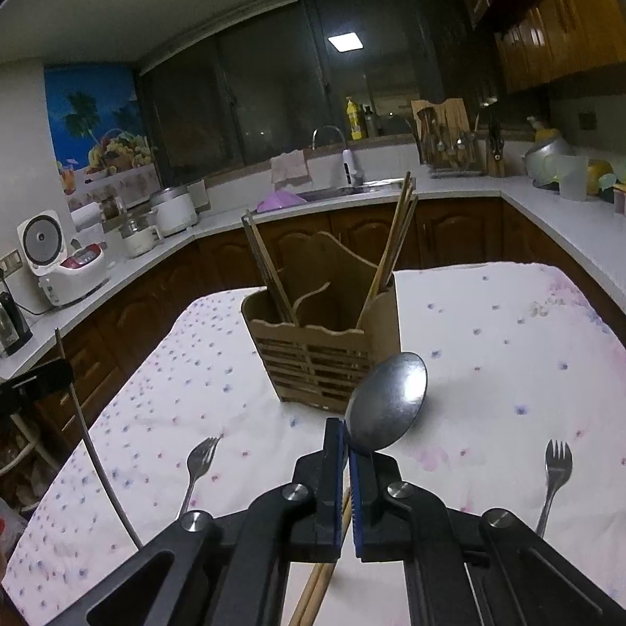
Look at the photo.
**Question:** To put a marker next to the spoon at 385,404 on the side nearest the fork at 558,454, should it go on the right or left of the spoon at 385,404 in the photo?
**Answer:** right

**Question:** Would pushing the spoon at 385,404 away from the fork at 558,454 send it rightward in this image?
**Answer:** no

